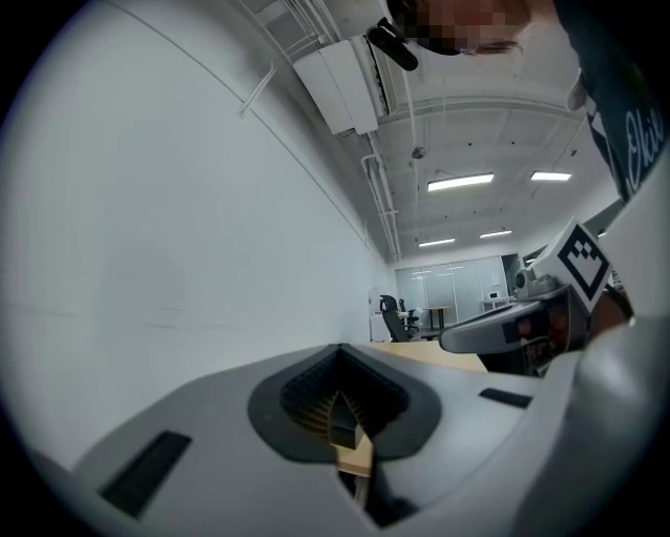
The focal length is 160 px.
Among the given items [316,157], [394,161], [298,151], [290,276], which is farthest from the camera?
[394,161]

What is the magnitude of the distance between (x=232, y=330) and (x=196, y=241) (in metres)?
0.35

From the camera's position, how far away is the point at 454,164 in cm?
222.1

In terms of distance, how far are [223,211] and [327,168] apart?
1.43 m

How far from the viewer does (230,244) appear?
562 millimetres

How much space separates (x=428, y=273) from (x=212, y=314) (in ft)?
17.39

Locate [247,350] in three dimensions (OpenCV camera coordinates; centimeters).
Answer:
(-36.1, 33.8, 56.2)

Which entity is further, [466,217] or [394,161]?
[466,217]

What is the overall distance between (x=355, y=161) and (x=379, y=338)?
2750mm

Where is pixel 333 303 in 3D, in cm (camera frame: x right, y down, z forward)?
(-1.3, 28.6, 128.6)

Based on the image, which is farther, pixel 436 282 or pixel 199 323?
pixel 436 282

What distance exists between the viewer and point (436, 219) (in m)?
4.16

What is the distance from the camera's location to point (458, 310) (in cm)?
405.2

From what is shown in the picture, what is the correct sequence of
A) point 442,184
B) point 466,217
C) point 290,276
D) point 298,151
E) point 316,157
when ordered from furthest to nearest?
point 466,217 > point 442,184 > point 316,157 > point 298,151 > point 290,276

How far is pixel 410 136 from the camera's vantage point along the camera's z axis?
1838mm

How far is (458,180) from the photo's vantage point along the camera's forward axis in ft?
5.71

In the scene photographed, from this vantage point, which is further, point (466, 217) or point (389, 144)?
point (466, 217)

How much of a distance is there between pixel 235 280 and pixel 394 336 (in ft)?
3.85

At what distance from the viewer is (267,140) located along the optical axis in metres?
0.74

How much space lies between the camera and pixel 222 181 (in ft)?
1.71

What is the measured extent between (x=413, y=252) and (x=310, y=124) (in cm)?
457.8

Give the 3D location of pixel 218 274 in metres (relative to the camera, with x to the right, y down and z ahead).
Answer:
(-0.428, 0.023, 0.509)

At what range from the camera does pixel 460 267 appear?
13.772 ft
